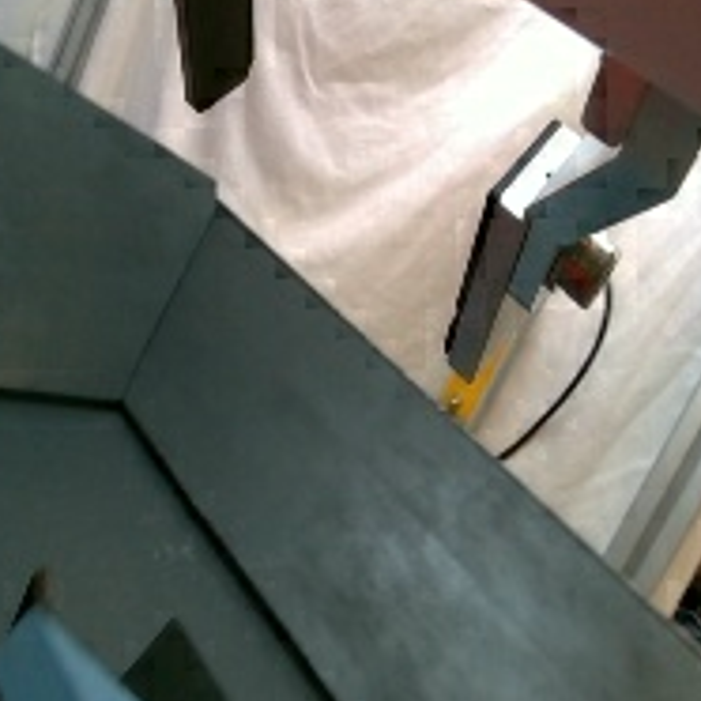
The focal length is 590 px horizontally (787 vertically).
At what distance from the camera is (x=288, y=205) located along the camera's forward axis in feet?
2.286

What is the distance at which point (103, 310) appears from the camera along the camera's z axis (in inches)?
19.42

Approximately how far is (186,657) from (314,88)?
0.545 metres

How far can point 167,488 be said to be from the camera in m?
0.470

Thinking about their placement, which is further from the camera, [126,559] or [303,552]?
[303,552]

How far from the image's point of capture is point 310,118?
2.304ft

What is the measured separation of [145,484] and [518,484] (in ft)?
0.974

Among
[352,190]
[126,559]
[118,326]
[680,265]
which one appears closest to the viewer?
[126,559]

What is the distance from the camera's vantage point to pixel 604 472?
556 millimetres

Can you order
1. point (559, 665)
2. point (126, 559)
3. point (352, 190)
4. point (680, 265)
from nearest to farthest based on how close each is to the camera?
point (126, 559) < point (559, 665) < point (680, 265) < point (352, 190)

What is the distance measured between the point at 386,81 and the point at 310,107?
93 mm

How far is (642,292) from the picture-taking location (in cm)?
55.5

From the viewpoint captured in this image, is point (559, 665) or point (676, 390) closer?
point (559, 665)

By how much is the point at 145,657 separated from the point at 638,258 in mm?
486

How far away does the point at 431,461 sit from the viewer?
49.6cm

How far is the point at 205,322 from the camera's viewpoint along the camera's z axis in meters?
0.556

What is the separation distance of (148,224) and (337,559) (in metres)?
0.298

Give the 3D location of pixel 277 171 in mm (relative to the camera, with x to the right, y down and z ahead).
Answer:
(-90, -164, 707)

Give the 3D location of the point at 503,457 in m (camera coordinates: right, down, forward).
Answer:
(0.147, 0.078, 0.596)

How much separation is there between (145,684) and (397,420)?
27.9 cm

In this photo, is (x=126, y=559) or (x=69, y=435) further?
(x=69, y=435)

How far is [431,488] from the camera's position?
483 millimetres

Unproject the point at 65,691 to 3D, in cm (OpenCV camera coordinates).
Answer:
(-7.1, 6.4, 14.3)
